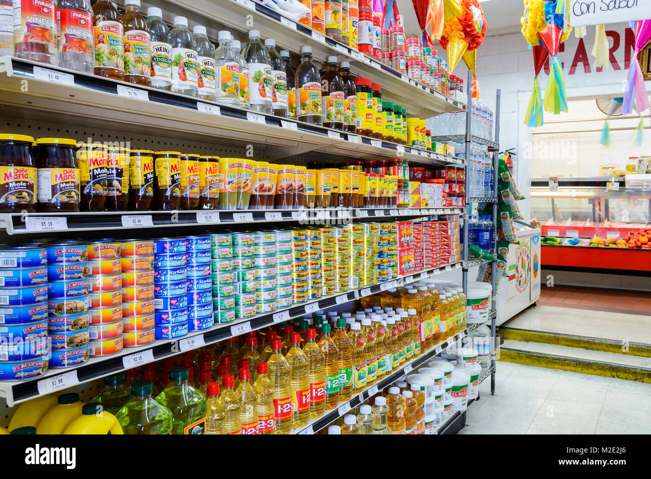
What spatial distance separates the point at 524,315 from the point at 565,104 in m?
2.87

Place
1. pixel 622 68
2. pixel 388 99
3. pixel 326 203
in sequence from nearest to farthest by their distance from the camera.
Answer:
pixel 326 203 < pixel 388 99 < pixel 622 68

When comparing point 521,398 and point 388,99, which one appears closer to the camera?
point 388,99

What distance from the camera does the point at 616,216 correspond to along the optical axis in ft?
26.8

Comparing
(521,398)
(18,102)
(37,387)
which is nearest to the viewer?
(37,387)

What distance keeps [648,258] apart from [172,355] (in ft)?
26.4

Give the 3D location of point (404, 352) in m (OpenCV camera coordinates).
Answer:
(0.50, 0.72, 3.00)

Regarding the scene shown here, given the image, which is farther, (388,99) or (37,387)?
(388,99)

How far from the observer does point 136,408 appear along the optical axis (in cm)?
151

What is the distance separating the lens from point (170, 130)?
6.71 feet

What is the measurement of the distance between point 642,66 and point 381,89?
4430 millimetres

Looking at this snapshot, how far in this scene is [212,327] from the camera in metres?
1.74

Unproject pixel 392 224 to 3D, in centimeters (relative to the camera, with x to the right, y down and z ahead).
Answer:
(42, -9, 294)

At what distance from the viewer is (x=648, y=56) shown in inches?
223

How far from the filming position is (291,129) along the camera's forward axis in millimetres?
1958

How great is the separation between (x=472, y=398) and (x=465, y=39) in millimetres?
2996

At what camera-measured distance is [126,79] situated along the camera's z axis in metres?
1.44

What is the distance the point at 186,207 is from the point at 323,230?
854mm

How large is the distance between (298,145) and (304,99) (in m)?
0.40

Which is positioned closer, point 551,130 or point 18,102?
point 18,102

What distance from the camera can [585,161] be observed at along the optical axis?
31.5 feet

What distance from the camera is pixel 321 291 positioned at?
2.35m

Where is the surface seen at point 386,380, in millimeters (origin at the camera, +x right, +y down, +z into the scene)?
(358, 821, 2754)
